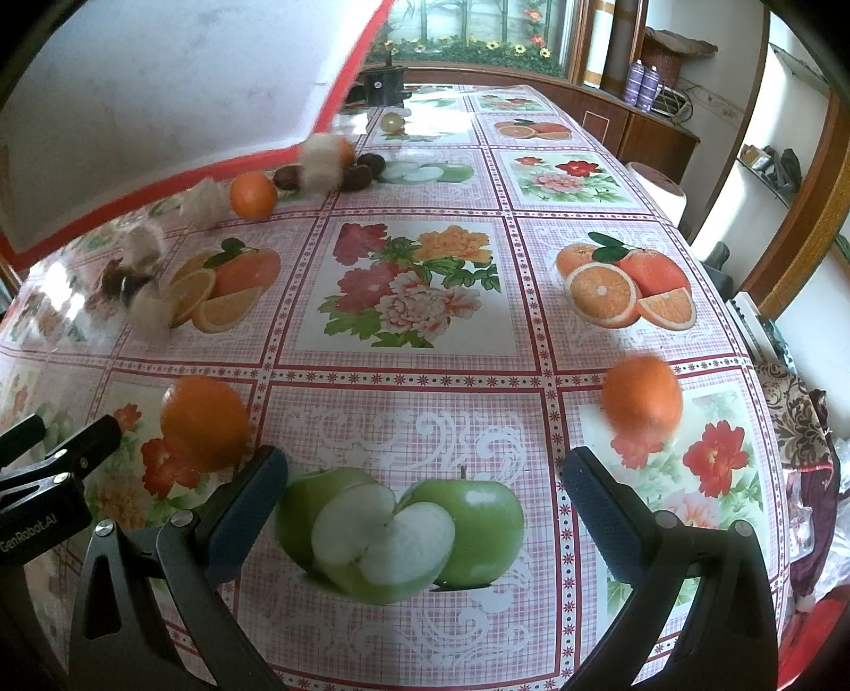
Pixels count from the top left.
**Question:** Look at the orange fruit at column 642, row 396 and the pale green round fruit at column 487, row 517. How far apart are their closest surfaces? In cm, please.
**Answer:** 4.6

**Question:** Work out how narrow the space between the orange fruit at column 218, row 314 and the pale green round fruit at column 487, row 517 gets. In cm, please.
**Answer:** 11.6

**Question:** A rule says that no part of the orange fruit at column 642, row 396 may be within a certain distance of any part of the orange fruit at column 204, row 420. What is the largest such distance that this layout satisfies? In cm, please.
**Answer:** 13.3

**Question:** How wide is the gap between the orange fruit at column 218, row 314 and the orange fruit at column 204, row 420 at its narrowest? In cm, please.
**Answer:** 4.6

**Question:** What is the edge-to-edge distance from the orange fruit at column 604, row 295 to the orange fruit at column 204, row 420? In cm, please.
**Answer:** 14.9

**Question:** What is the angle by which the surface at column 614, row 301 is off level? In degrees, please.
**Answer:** 5

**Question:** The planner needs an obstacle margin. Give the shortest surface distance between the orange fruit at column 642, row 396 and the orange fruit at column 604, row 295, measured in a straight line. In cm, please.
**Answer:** 3.0

